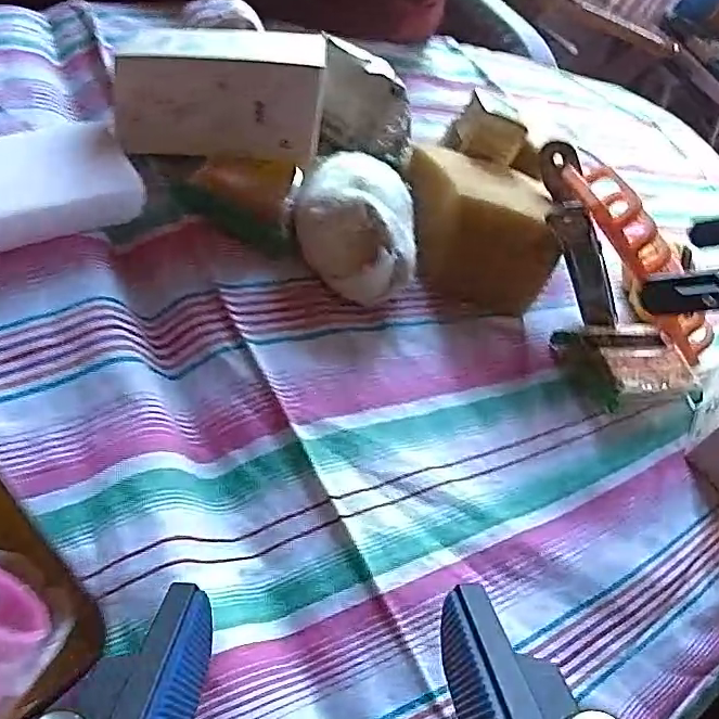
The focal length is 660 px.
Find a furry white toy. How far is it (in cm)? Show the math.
Position in the image: (357, 225)
Edges: (292, 233), (415, 224)
Size in the image = sqrt((415 - 292)^2 + (233 - 224)^2) = 123 px
Actual size: about 5.4 cm
Depth = focal length * actual size / size in the image = 660 * 5.4 / 123 = 29.0 cm
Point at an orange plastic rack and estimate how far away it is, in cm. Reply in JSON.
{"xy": [650, 257], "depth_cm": 29.7}
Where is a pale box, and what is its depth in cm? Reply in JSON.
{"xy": [221, 94], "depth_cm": 27.0}
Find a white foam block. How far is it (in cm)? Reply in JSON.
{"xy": [21, 192], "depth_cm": 23.5}
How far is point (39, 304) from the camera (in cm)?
23.6
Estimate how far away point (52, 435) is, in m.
0.212
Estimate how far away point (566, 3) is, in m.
0.933
